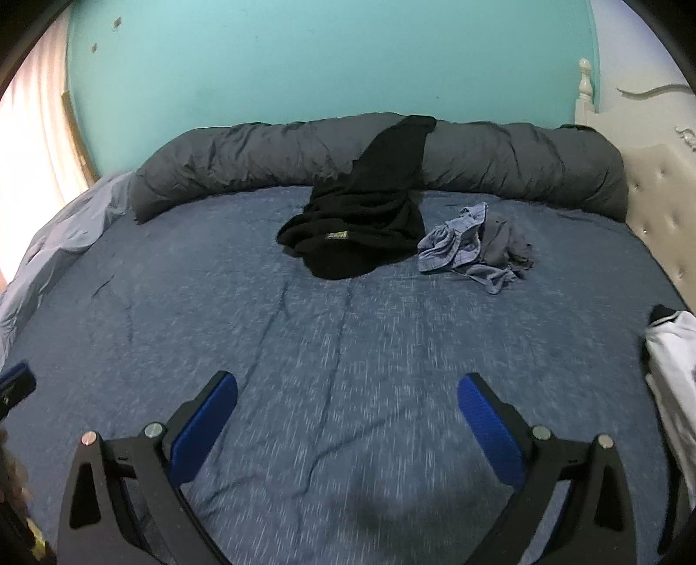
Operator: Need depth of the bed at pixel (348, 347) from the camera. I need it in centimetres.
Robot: roughly 33.0 cm
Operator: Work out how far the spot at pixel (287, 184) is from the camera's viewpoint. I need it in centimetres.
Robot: roughly 74.1 cm
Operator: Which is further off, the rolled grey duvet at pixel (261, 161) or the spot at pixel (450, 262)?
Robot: the rolled grey duvet at pixel (261, 161)
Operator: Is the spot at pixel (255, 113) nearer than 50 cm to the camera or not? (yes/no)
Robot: no
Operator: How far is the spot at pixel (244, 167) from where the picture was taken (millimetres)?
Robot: roughly 708 mm
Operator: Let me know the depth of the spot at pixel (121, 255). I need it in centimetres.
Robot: roughly 59.2 cm
